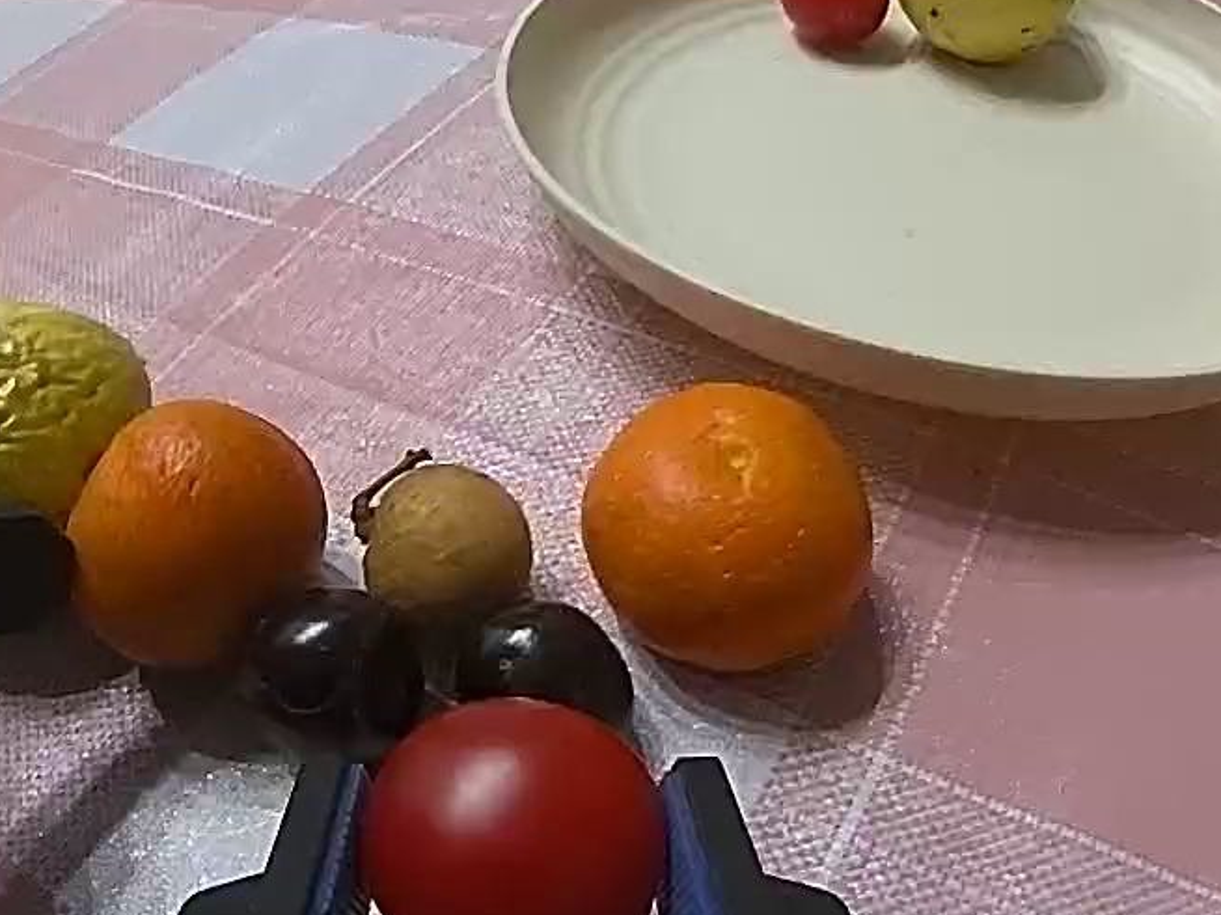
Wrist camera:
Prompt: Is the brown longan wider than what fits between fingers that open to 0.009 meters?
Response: Yes.

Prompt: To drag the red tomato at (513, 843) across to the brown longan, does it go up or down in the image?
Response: Up.

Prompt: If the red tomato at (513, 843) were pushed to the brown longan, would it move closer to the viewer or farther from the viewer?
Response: Farther.

